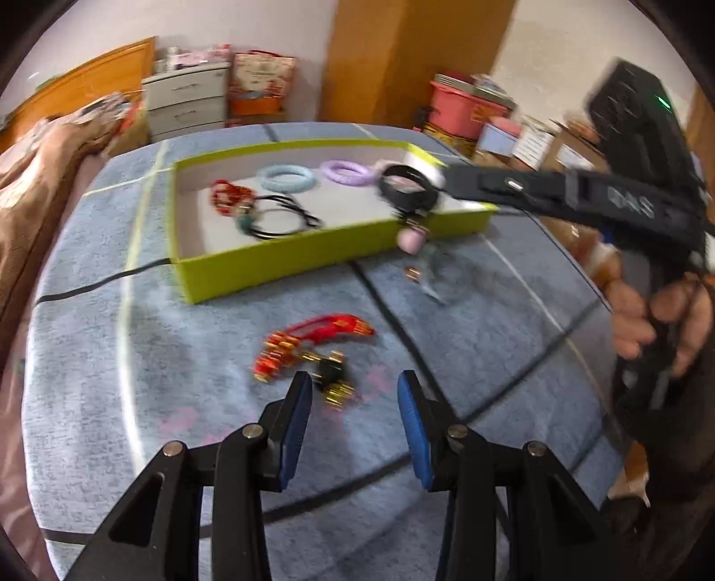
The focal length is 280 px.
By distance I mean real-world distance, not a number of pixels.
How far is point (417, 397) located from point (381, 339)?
6.0 cm

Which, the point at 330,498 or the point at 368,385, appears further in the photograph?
the point at 368,385

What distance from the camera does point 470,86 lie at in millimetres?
728

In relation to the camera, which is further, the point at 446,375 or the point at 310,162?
the point at 310,162

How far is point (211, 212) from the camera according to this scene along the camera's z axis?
19.3 centimetres

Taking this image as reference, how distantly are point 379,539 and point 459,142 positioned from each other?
4.151ft

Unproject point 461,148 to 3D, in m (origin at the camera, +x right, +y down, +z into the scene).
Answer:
(0.470, -0.694, 0.984)

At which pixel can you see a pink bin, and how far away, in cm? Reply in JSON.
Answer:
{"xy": [464, 109], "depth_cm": 81.9}

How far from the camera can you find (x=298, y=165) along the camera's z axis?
25.4cm

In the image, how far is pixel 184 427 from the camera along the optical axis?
0.102m

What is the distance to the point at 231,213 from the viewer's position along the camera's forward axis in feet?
0.636

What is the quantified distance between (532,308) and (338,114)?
1.474m

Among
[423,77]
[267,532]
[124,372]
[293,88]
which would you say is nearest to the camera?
[267,532]

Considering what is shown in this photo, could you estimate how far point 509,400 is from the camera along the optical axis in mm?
143

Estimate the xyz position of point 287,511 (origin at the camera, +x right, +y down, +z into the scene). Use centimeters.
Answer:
(-2.8, 8.5, 8.9)

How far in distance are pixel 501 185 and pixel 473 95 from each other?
107.6 cm

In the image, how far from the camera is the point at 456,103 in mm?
813

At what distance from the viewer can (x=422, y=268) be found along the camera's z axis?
197 millimetres
